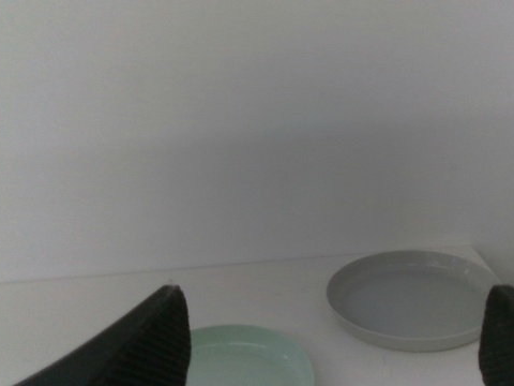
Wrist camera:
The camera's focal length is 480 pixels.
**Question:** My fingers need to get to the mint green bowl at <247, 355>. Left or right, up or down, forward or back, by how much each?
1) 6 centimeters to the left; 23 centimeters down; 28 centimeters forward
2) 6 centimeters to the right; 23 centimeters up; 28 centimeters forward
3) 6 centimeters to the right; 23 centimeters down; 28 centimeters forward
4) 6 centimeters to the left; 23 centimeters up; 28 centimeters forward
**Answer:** 1)

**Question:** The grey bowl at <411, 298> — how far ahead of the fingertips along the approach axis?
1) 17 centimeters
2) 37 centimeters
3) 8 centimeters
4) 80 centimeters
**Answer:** 2)

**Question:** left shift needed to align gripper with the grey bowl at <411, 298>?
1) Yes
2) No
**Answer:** 2)

